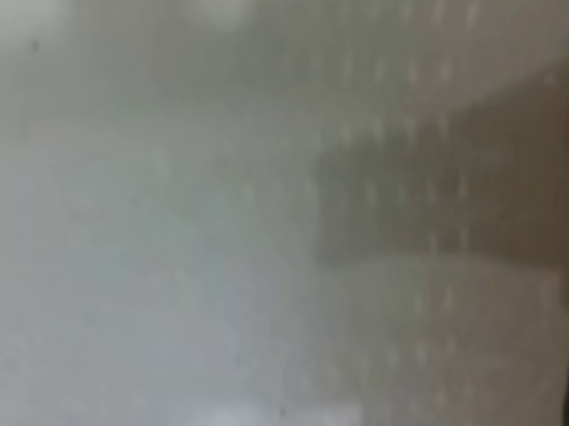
is the spot at <46, 390> closer than 200 mm to the camera
yes
is the spot at <303, 78> closer than 300 mm to the camera
yes
is the spot at <10, 118> closer than 200 mm to the camera
yes
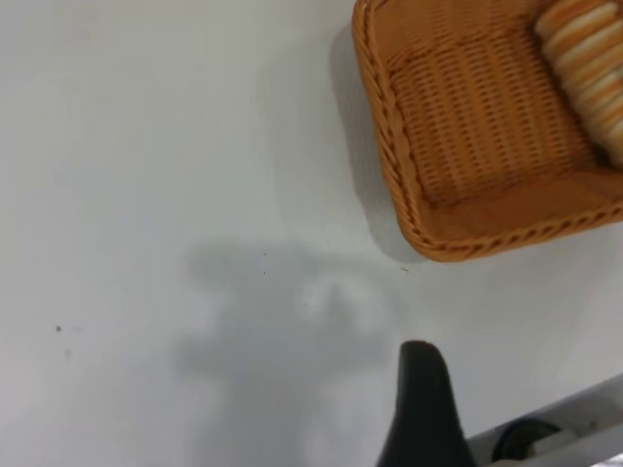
is the bread at pixel <596, 63> closer than 1000 mm to the camera
yes
is the basket at pixel <416, 195> closer than 900 mm to the camera
yes
is the spot at <226, 37> closer than 1200 mm to the camera
yes
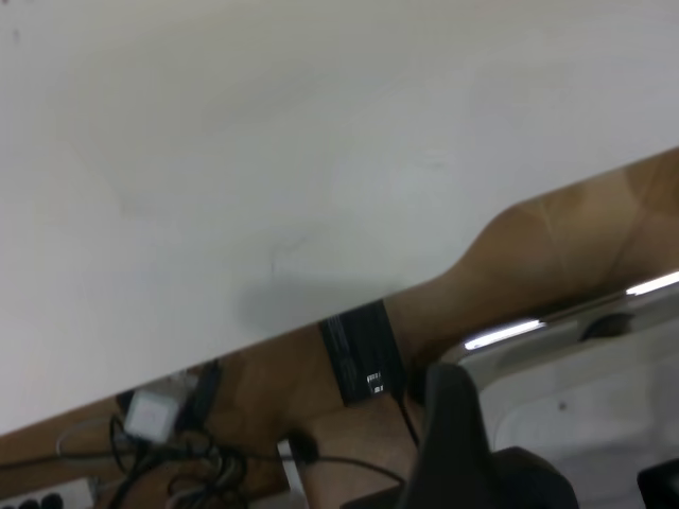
is the brown floor at pixel <552, 250> closer than 700 mm to the camera
no
is the black box at pixel <363, 350> closer than 2000 mm to the camera
yes
is the spot at <475, 189> closer than 500 mm to the camera
yes
